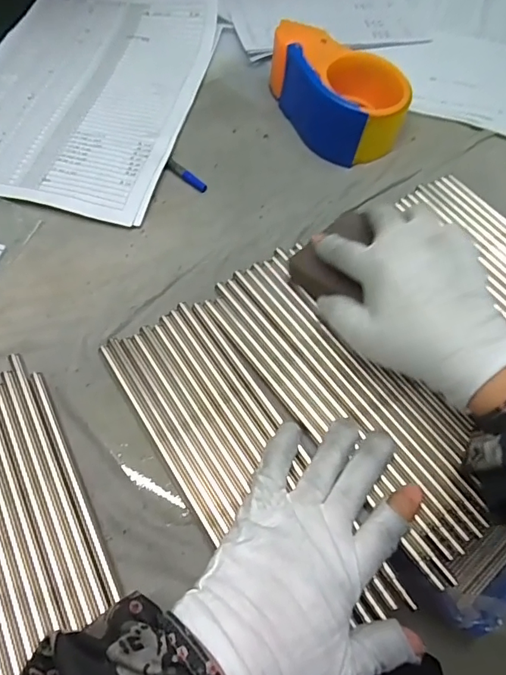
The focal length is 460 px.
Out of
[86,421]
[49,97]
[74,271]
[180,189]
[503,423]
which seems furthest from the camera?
[49,97]

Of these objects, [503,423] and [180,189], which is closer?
[503,423]

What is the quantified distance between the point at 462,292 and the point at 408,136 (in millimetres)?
243

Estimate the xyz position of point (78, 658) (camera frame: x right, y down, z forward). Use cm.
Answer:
(-7.7, 14.1, 20.4)

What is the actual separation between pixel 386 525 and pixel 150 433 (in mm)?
153

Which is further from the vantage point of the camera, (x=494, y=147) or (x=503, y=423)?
(x=494, y=147)

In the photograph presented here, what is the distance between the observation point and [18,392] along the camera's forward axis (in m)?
0.307

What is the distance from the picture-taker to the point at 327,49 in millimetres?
407

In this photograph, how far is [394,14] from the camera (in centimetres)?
53.0

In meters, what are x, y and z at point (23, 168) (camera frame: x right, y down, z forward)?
(-0.195, -0.143, 0.393)

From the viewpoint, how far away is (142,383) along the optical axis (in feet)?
1.030

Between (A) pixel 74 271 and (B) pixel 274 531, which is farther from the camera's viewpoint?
(A) pixel 74 271

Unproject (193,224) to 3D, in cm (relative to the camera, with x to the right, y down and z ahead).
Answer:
(-4.9, -9.4, 38.2)

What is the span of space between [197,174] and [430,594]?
84.2 cm

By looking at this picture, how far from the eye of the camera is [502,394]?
0.238 m

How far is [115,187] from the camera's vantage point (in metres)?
0.387

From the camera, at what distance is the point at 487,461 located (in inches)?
9.60

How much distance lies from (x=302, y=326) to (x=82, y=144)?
257 mm

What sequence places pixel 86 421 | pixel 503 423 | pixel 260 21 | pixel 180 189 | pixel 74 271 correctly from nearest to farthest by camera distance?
pixel 503 423, pixel 86 421, pixel 74 271, pixel 180 189, pixel 260 21

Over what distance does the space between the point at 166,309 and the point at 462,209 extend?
26.3cm

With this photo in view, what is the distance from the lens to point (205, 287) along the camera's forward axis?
352mm

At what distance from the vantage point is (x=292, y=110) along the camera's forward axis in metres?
0.434

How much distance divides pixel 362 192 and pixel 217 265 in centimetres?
14.8
